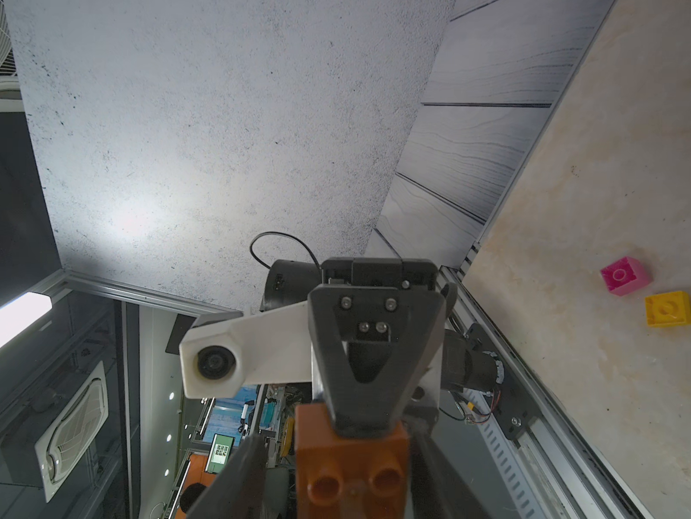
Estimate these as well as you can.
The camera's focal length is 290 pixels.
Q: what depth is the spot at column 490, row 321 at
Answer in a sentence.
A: Looking through the camera, the spot at column 490, row 321 is about 21.8in away.
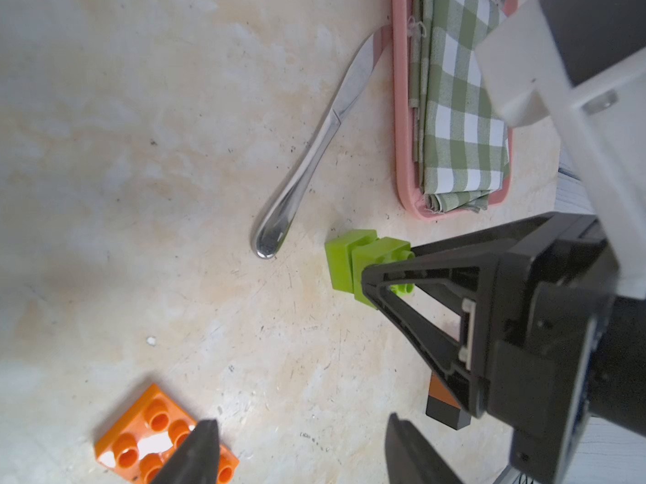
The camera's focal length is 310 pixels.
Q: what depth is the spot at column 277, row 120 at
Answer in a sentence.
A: Looking through the camera, the spot at column 277, row 120 is about 6.8in away.
